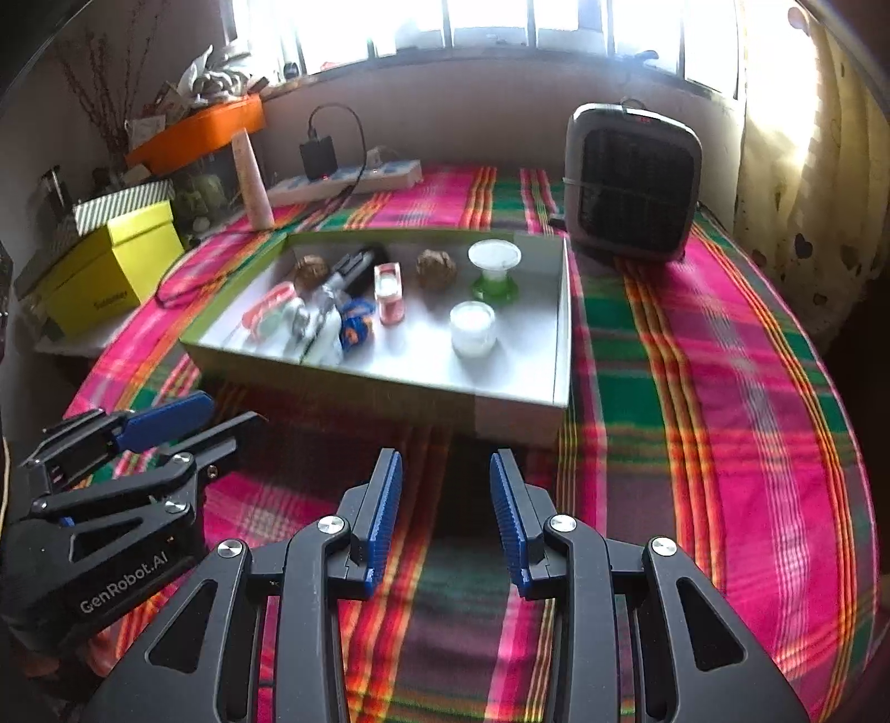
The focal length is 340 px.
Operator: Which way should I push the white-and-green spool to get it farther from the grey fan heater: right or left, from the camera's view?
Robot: left
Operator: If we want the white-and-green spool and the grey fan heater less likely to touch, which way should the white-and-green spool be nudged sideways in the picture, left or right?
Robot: left
